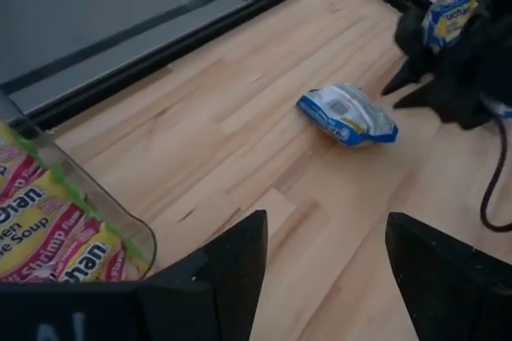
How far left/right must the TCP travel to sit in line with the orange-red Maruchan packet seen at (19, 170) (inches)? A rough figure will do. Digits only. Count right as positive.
-10
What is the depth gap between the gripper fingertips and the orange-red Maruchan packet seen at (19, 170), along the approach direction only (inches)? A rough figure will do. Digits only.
6
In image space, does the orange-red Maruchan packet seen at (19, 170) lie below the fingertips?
no
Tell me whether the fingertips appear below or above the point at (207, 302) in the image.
above
